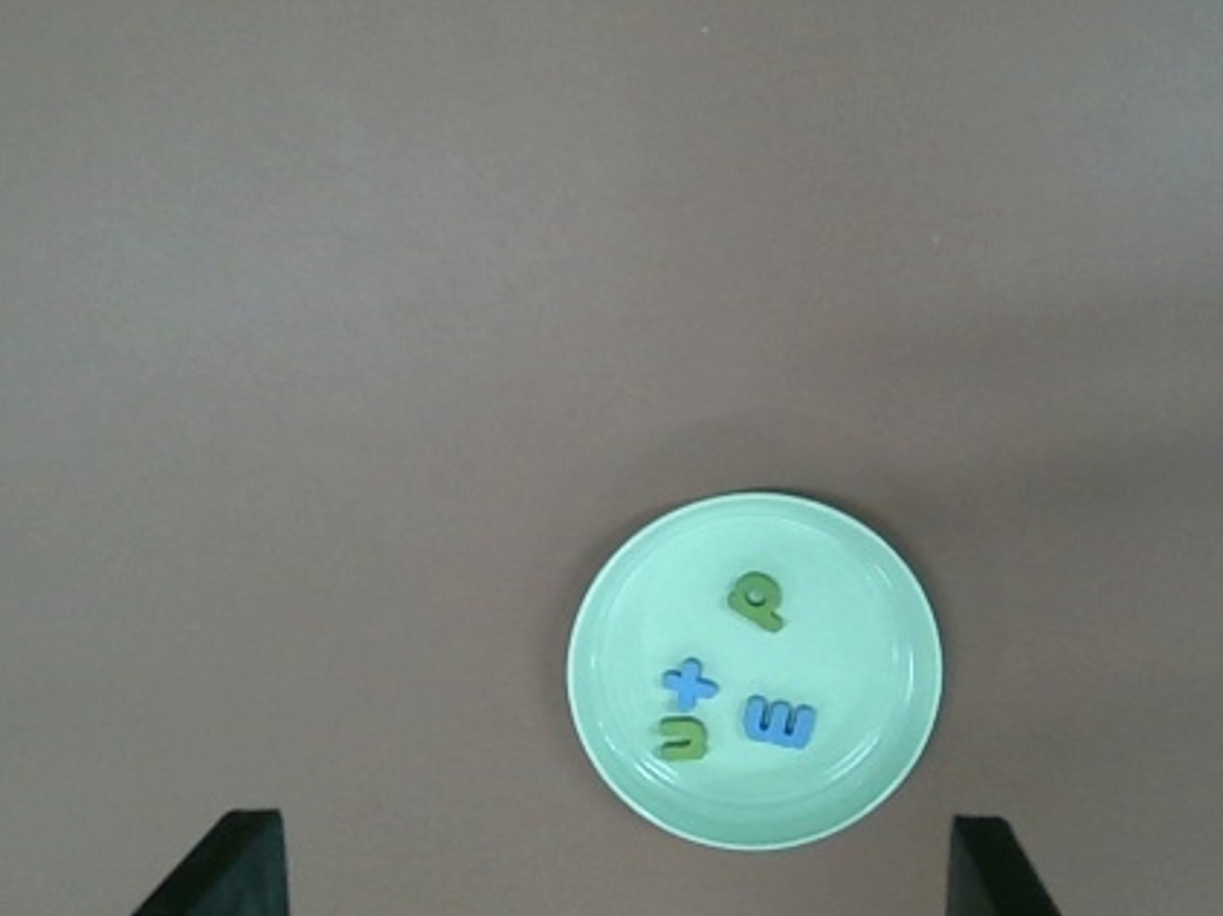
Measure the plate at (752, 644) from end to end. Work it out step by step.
Real size ≈ 19.9 cm
Endpoints: (569, 671), (940, 671)
Size in the image = 940 - 569 = 371 px
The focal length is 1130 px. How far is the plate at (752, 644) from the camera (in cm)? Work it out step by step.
Distance = focal length · real size / size in the image = 1130 · 19.9 / 371 = 60.6 cm
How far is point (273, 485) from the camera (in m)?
0.613
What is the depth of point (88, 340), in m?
0.601
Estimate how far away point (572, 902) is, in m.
0.650
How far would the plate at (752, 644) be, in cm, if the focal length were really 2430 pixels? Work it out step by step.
Distance = focal length · real size / size in the image = 2430 · 19.9 / 371 = 130.3 cm
